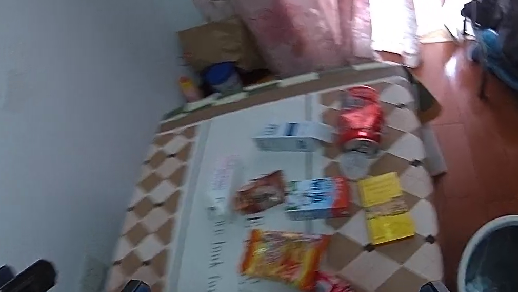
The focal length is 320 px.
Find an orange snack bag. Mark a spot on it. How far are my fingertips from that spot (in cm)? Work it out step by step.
Where the fingertips would meet: at (287, 279), depth ≈ 12.9 cm
Orange snack bag: at (283, 259), depth ≈ 42.6 cm
Ahead = object depth - fingertip depth = 42.6 - 12.9 = 29.7 cm
Right of the fingertips ≈ -0.3 cm
Down from the fingertips ≈ 5.6 cm
Total distance = √(ahead² + right² + down²) = √(29.7² + (-0.3)² + 5.6²) = 30.2 cm
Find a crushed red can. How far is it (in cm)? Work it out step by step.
Pixel: (359, 123)
Edges: (338, 114), (384, 123)
Apparent span = √((384 - 338)² + (123 - 114)²) = 47 px
Real span ≈ 7.0 cm
Distance from the camera = focal length · real span / apparent span = 320 · 7.0 / 47 = 47.7 cm
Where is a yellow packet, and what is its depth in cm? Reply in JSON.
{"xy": [384, 209], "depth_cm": 41.6}
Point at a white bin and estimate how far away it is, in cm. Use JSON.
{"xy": [516, 279], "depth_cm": 58.0}
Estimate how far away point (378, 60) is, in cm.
119.7
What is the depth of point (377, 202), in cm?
42.4
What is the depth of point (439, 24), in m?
1.080
